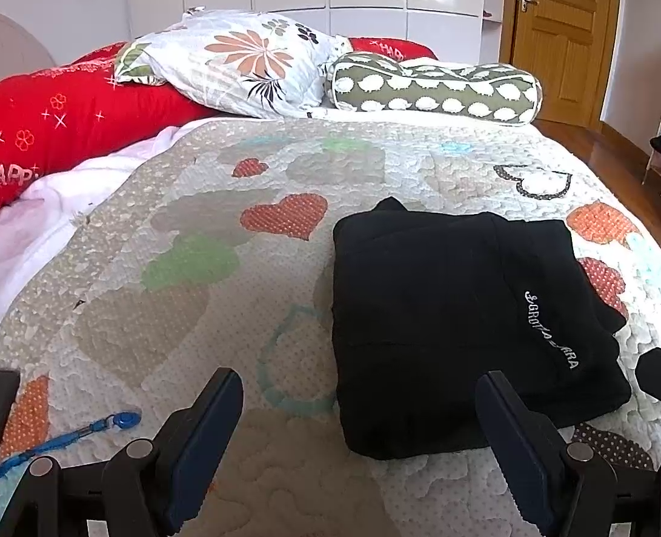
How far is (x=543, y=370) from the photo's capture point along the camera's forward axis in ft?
0.564

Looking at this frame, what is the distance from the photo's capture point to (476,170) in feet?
1.465

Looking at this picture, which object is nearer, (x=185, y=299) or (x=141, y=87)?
(x=185, y=299)

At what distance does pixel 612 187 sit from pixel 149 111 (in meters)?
2.209

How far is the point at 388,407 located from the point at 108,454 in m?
0.178

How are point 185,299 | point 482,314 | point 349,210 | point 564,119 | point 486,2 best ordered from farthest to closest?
point 564,119 > point 486,2 > point 349,210 > point 185,299 > point 482,314

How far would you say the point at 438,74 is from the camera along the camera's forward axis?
63.8 centimetres

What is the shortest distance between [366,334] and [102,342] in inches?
8.41

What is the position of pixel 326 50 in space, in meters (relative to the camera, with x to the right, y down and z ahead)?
(-0.017, -0.535, 0.807)

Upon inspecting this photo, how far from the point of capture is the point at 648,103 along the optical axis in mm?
1707

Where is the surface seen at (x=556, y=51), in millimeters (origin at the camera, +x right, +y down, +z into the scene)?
(1679, -1698, 2113)

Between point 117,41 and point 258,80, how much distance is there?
1964mm

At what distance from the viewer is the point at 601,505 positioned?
4.8 centimetres

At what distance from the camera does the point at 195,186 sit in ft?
1.493

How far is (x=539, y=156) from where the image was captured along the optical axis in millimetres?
502

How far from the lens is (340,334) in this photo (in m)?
0.220

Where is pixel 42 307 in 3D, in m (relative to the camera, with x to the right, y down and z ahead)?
(-0.293, 0.035, 0.293)

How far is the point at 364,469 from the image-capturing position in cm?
18.1

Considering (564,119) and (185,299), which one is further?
(564,119)

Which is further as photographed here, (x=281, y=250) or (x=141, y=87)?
(x=141, y=87)

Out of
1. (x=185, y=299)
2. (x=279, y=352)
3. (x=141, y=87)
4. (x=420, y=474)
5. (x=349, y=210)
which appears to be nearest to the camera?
(x=420, y=474)

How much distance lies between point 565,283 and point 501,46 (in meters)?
2.818

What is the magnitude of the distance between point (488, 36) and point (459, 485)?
9.497 ft
